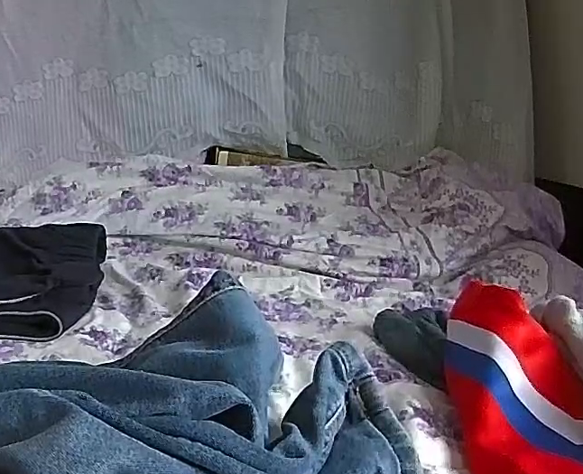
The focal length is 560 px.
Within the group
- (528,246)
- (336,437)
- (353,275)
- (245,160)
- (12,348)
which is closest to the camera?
(336,437)

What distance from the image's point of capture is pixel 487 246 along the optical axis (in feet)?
2.390

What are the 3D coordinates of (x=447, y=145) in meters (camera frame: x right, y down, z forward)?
(0.261, -0.156, 0.893)

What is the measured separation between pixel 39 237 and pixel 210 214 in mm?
243

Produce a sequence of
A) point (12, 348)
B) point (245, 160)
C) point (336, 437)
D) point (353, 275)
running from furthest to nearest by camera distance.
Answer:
1. point (245, 160)
2. point (353, 275)
3. point (12, 348)
4. point (336, 437)

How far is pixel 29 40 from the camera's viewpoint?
762 millimetres

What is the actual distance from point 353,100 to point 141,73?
0.314 metres

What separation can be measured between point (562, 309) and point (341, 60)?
0.545 m

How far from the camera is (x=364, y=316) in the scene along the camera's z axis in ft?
1.807

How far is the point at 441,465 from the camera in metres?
0.283

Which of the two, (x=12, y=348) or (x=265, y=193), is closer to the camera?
(x=12, y=348)

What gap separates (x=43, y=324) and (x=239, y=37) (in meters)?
0.539

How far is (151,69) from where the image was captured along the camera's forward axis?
77.7cm

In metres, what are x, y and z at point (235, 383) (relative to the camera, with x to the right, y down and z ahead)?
(-0.025, 0.067, 0.249)

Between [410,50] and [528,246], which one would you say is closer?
[528,246]

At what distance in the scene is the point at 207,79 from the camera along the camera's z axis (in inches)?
30.85

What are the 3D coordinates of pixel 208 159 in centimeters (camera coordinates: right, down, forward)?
(-12.1, -11.9, 83.9)

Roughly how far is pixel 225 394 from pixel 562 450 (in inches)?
7.72

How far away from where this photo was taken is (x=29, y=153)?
2.597 ft

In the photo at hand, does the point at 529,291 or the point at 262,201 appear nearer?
the point at 529,291

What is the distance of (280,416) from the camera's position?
0.319 meters

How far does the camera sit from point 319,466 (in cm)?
23.2

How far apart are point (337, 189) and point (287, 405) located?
49.7 centimetres
